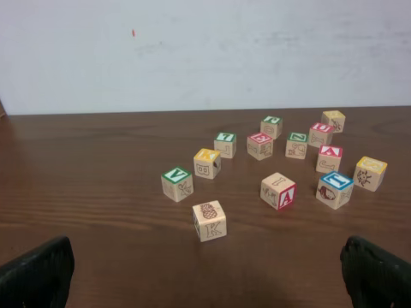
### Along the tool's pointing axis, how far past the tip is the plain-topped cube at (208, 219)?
16.3 centimetres

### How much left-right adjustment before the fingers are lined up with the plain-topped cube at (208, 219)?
right: 0.5 centimetres

